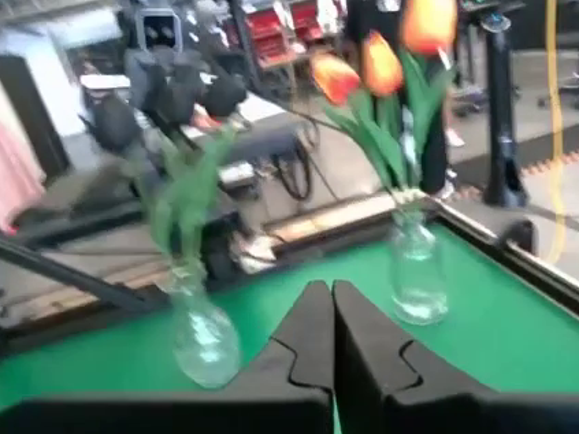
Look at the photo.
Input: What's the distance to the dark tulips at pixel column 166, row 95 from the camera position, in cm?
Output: About 45.2 cm
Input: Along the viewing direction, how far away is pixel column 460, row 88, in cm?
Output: About 520.6 cm
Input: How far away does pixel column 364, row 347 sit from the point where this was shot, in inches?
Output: About 2.9 in
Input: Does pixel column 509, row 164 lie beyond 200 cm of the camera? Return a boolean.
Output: True
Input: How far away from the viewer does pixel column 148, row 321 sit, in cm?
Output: About 66.4 cm
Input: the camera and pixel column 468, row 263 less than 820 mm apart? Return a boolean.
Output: True
